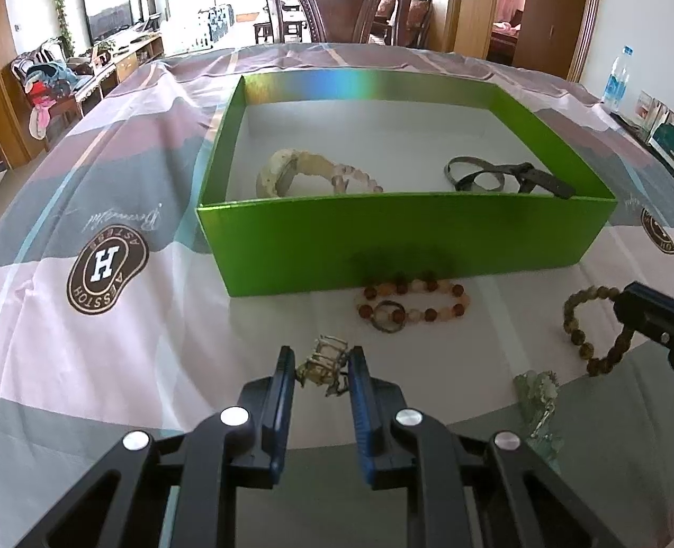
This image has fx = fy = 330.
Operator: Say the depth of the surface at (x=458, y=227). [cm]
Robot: About 16.8cm.
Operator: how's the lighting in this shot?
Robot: bright, with daylight washing out the back
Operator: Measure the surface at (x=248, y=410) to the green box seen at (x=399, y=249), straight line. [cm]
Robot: About 12.2cm.
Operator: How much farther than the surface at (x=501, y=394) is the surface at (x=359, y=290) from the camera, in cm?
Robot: About 3.9cm.
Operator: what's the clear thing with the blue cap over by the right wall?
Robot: it's a plastic water bottle.
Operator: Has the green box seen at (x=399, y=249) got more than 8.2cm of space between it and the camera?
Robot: Yep.
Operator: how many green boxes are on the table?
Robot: there's one green box.
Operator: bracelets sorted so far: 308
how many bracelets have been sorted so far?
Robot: 308 bracelets have been sorted so far.
